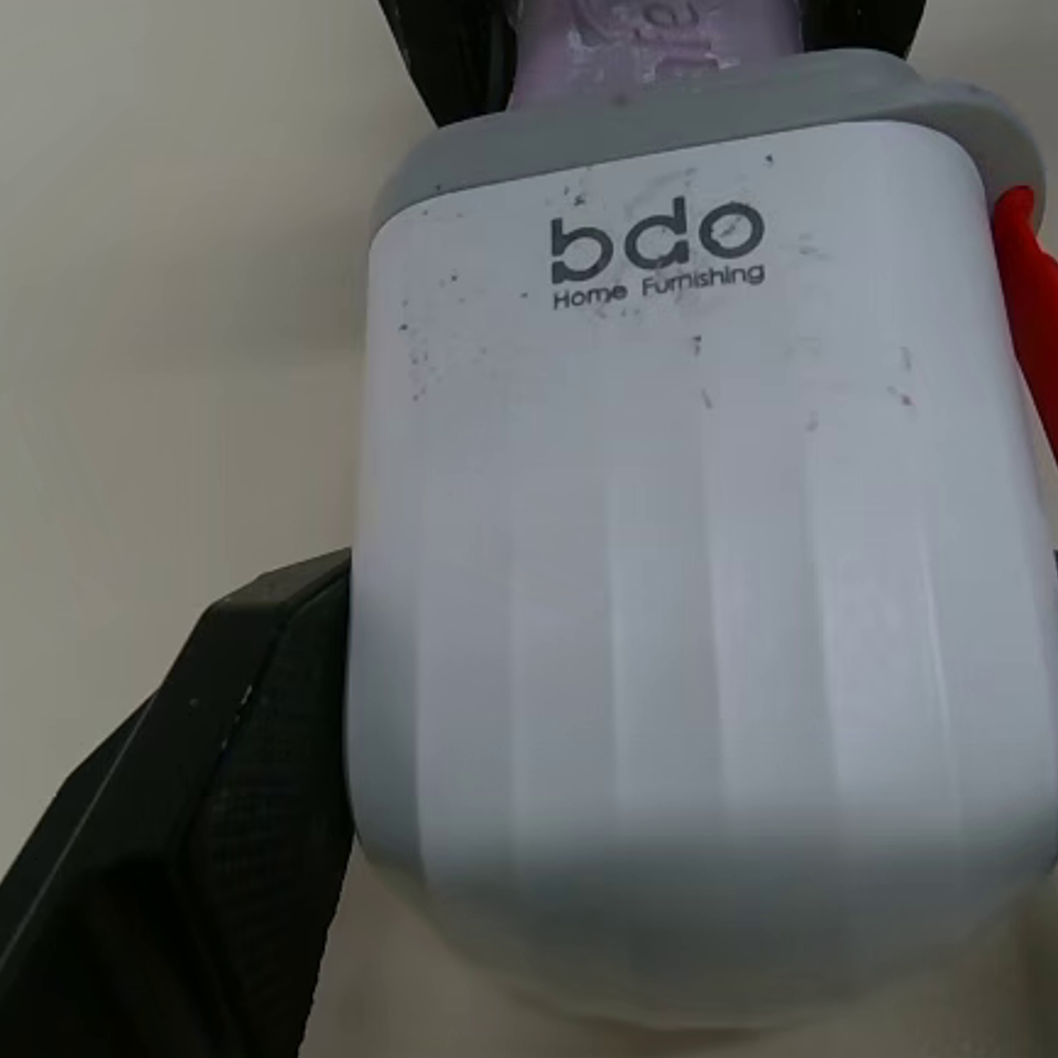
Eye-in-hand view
Q: Estimate the width of the white case near (714, 712): is it below 0.03 m? (Y/N)
A: N
Q: The white case near (714, 712) is the goal; which way does the purple soap move relative to the camera: farther or closer?
A: closer
Q: Which way must the purple soap move to reach the grey lid, left or right?
A: right
Q: From the white case near (714, 712) to the grey lid near (817, 89): what is the 3D move in camera-relative left/right, up/down and forward/back?
A: right 0.012 m; up 0.053 m; forward 0.019 m
Q: Regarding the picture, is the purple soap down or up from the white case near (714, 712)?
A: up
